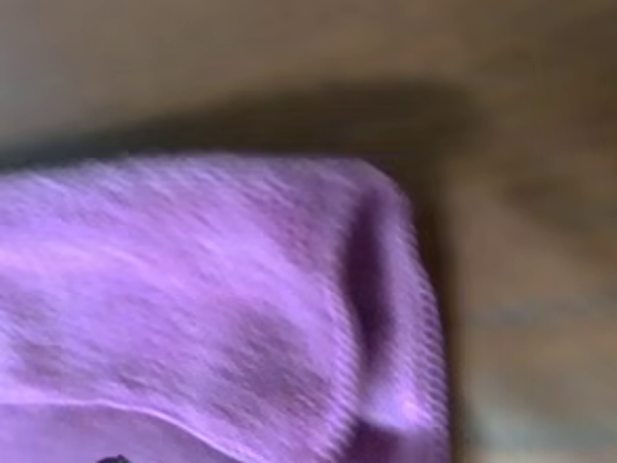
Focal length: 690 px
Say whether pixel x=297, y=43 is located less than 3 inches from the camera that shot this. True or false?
False.

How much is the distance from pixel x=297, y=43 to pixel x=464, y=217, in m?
About 0.068 meters.

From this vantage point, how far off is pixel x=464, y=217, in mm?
About 161 millimeters.

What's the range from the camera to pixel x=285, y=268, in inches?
About 6.3 inches.

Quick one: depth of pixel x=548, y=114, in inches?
About 6.0 inches.

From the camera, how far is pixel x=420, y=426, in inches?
About 6.0 inches.

